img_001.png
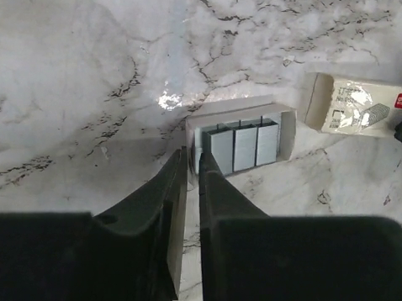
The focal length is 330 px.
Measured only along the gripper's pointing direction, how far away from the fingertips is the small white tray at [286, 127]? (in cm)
2.3 centimetres along the approach axis.

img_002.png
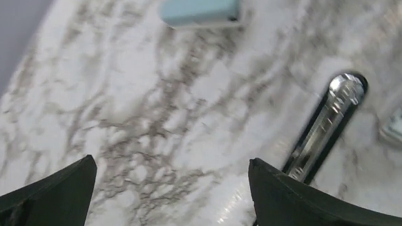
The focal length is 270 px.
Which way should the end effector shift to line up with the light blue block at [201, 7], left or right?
The answer is right.

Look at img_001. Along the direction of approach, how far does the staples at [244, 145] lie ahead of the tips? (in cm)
Roughly 1.1 centimetres ahead of the tips.

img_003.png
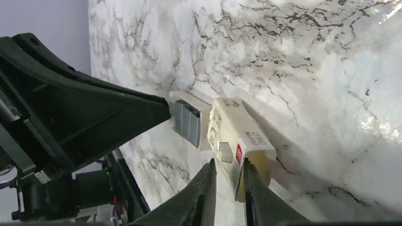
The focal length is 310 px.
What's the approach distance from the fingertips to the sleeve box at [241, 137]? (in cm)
Approximately 0.9 centimetres.

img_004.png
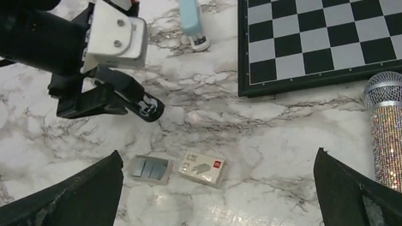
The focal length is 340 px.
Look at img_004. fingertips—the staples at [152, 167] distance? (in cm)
roughly 30.1 centimetres

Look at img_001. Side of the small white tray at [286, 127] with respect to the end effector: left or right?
Right, judging by the image.

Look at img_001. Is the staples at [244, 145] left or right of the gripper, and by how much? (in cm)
For the staples at [244, 145]: 2.4 centimetres to the right.

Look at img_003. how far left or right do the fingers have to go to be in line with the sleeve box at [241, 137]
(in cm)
Should be 0.6 centimetres to the right.

